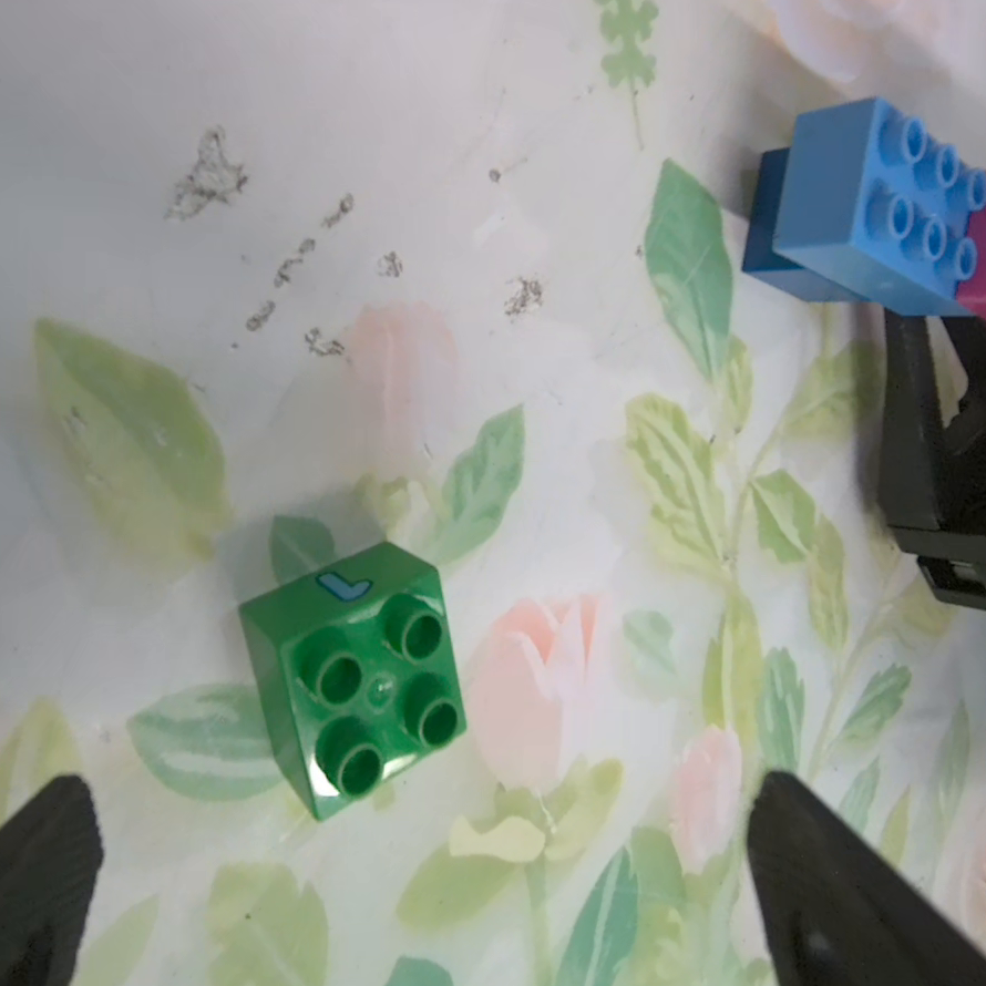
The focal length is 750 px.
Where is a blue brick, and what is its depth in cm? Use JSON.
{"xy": [877, 195], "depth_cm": 17.2}
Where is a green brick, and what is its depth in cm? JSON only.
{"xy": [353, 661], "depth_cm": 12.3}
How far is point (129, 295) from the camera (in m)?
0.12
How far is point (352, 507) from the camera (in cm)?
14.6
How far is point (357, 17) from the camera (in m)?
0.14
